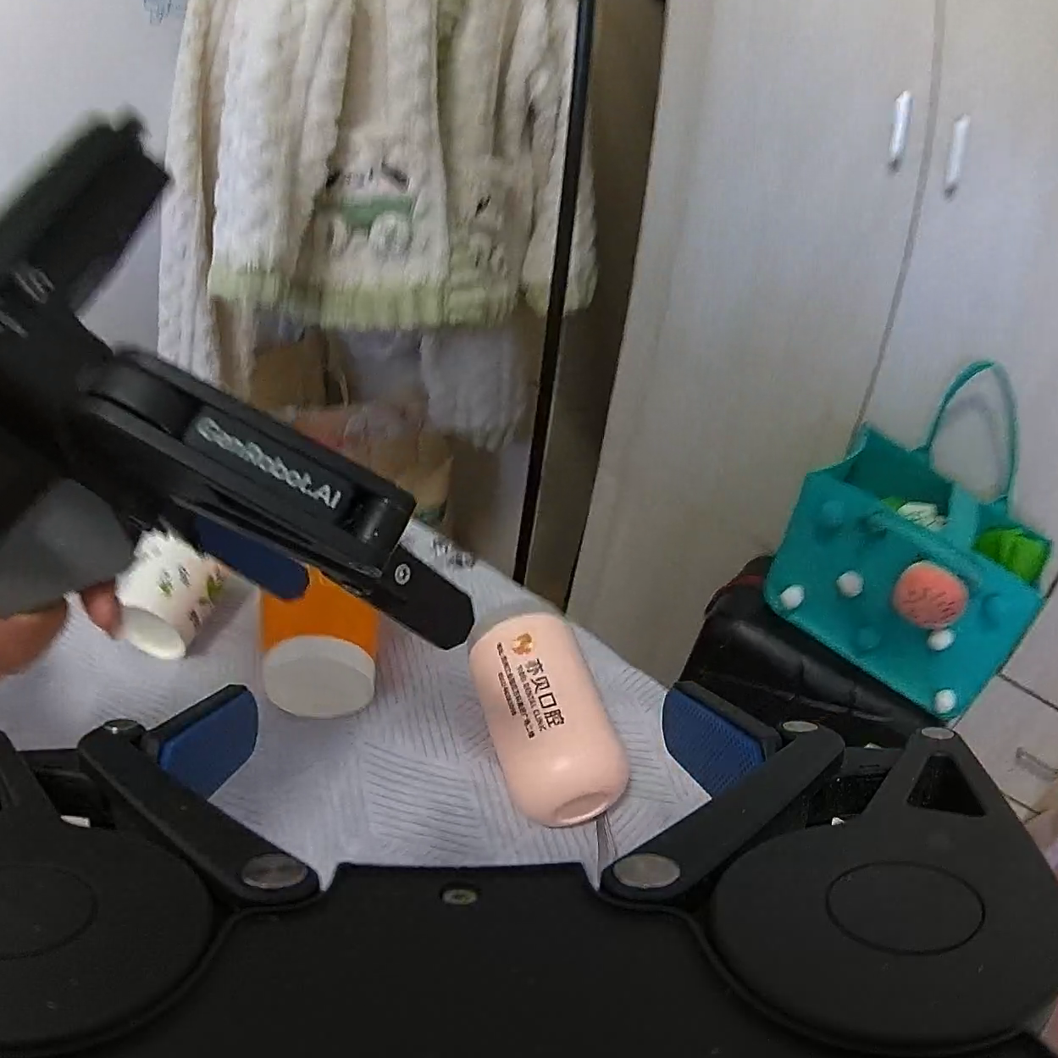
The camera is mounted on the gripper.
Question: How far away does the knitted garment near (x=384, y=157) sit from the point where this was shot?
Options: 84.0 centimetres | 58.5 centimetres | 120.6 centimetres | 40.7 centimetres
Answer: 58.5 centimetres

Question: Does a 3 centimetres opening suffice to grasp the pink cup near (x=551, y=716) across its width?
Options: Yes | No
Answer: No

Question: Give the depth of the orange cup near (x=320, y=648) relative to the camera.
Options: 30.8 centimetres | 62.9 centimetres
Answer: 30.8 centimetres

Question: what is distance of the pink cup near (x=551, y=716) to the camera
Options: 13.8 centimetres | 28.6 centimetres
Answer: 28.6 centimetres

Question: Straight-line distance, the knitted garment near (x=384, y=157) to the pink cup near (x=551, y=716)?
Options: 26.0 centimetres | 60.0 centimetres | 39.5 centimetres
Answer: 60.0 centimetres

